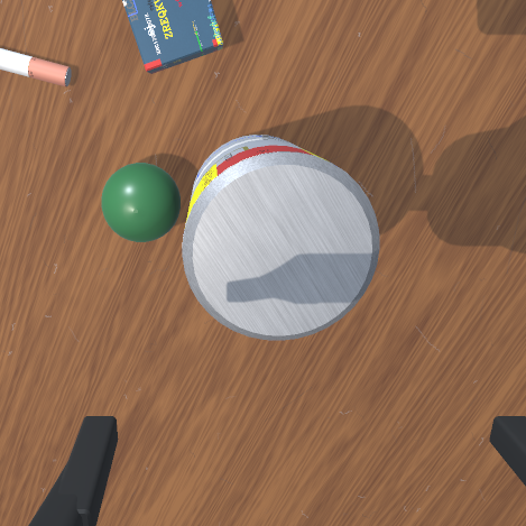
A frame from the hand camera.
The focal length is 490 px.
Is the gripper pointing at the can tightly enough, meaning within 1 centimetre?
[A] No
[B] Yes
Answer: [A] No
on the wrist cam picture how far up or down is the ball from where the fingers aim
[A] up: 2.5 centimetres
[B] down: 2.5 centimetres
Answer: [A] up: 2.5 centimetres
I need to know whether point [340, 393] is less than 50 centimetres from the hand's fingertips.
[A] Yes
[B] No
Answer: [A] Yes
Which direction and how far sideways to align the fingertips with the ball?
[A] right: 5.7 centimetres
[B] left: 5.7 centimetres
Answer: [B] left: 5.7 centimetres
